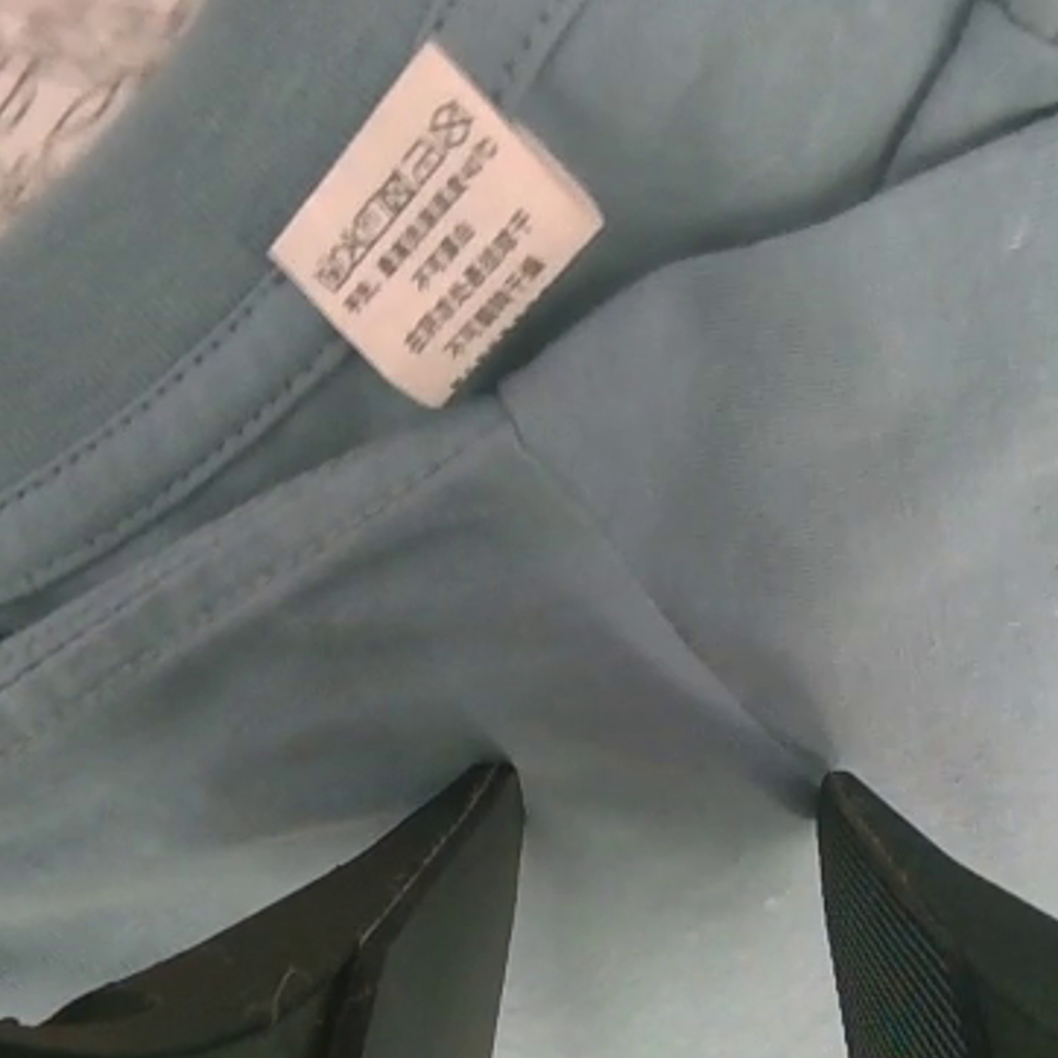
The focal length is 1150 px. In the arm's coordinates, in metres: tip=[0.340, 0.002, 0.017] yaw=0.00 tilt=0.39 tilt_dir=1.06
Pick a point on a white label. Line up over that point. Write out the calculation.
White label: pixel (442, 220)
Spot straight below the gripper: (659, 795)
Offset right in the image ≈ -0.021 m
Offset up in the image ≈ 0.072 m
Image right, in the arm's axes = (cos(yaw), sin(yaw)) = (cos(0.00), sin(0.00)) = (1.000, 0.000)
Image up, in the arm's axes = (-sin(yaw), cos(yaw)) = (0.000, 1.000)
Move = offset right * image right + offset up * image up = -0.021 * (1.000, 0.000) + 0.072 * (0.000, 1.000) = (-0.021, 0.072) m
Target = tip + move = (0.340, 0.002) + (-0.021, 0.072) = (0.319, 0.074) m
Distance to move = sqrt((-0.021)^2 + 0.072^2) = 0.075 m
Lined up already (within 0.02 m)? 0.075 >= 0.02, so no
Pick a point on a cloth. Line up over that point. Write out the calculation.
Cloth: pixel (910, 463)
Spot straight below the gripper: (659, 795)
Offset right in the image ≈ 0.029 m
Offset up in the image ≈ 0.044 m
Image right, in the arm's axes = (cos(yaw), sin(yaw)) = (cos(0.00), sin(0.00)) = (1.000, 0.000)
Image up, in the arm's axes = (-sin(yaw), cos(yaw)) = (0.000, 1.000)
Move = offset right * image right + offset up * image up = 0.029 * (1.000, 0.000) + 0.044 * (0.000, 1.000) = (0.029, 0.044) m
Target = tip + move = (0.340, 0.002) + (0.029, 0.044) = (0.369, 0.046) m
Distance to move = sqrt(0.029^2 + 0.044^2) = 0.053 m
Lined up already (within 0.02 m)? 0.053 >= 0.02, so no
